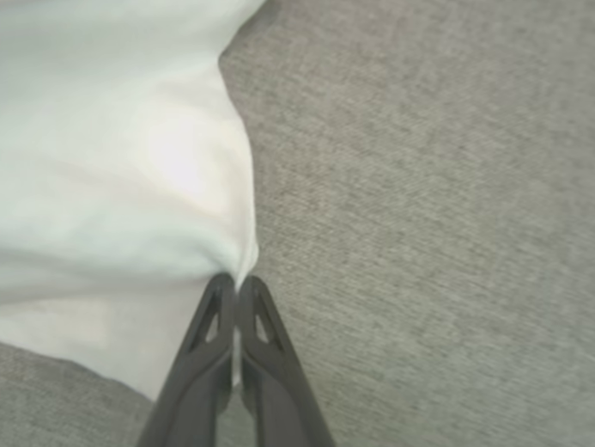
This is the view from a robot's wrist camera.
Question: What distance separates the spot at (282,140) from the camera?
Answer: 10.7 centimetres

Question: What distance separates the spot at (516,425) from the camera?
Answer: 11.7 centimetres

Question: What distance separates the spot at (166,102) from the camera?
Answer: 10.3 centimetres

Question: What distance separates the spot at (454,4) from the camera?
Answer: 11.6 centimetres

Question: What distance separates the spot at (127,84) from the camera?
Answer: 10.1 centimetres

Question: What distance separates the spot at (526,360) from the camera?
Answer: 11.8 centimetres

